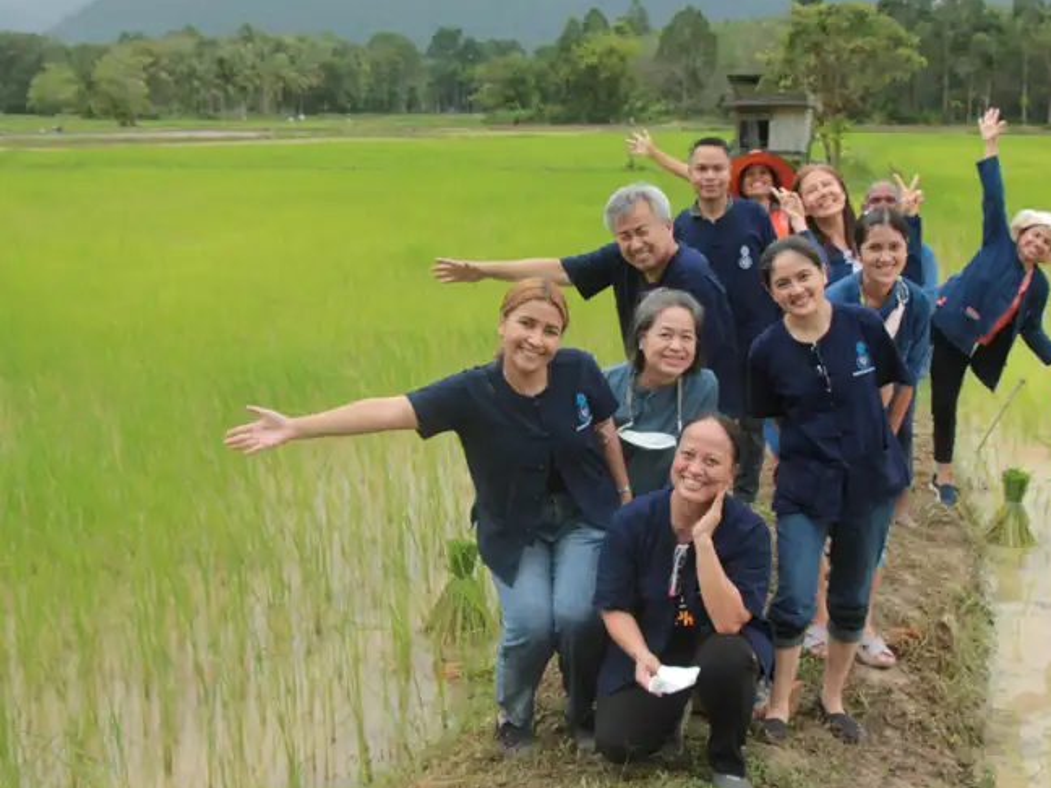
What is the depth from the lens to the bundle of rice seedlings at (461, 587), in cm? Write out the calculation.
Edge pixels: (472, 539), (445, 642)
True span across the line of sight ~ 38.4 cm
Span in the image = sqrt((472 - 445)**2 + (642 - 539)**2) = 106 px
Focal length ~ 1140 px
Depth = focal length * true span / span in the image = 1140 * 38.4 / 106 = 413.0 cm
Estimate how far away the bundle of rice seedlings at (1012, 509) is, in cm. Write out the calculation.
Edge pixels: (1010, 467), (1010, 546)
True span across the line of sight ~ 36.3 cm
Span in the image = 546 - 467 = 79 px
Depth = focal length * true span / span in the image = 1140 * 36.3 / 79 = 523.8 cm
